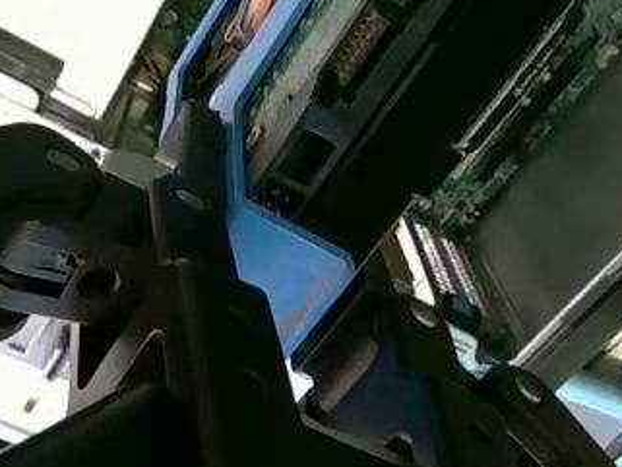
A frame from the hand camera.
The surface at (x=493, y=324) is how far from the camera in metres? Roughly is fine.

The depth is 0.42 m.

Please report the distance between the lens and the surface at (x=533, y=413). Use metres. Roughly is fine.

0.12 m or so.

Who's closer to the camera, the surface at (x=353, y=400) or the surface at (x=611, y=0)?

The nearer one is the surface at (x=353, y=400).

For the log: distance between the surface at (x=212, y=37) and the surface at (x=57, y=10) in metres? Roughly is fine.

It comes to 0.11 m.

Can you tell how far the surface at (x=212, y=37) is from the camera in metres? Roughly is fine.

0.22 m.

Let me know the depth of the surface at (x=57, y=10). Use metres. Roughly is fine.

0.30 m.

how far the surface at (x=533, y=413) from the surface at (x=611, y=0)
Use metres. Roughly is fine.

roughly 0.40 m

Could you estimate how far the surface at (x=617, y=291) is from the camera in metres? Roughly is fine.

Maybe 0.37 m.

